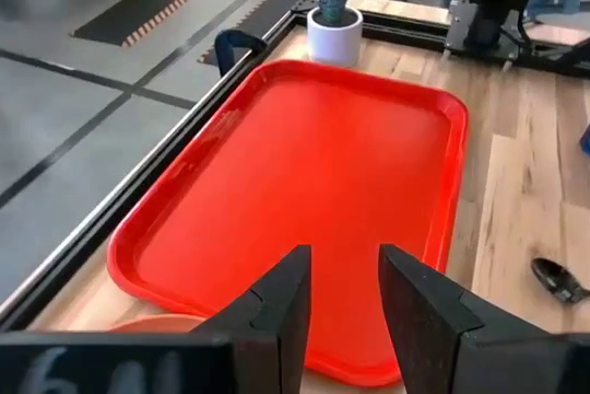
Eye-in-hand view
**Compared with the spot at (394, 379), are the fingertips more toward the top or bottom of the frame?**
top

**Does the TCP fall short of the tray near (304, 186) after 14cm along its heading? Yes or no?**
yes

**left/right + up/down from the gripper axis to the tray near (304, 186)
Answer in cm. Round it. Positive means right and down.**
[-3, 9]

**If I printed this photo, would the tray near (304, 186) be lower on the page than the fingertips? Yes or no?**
no

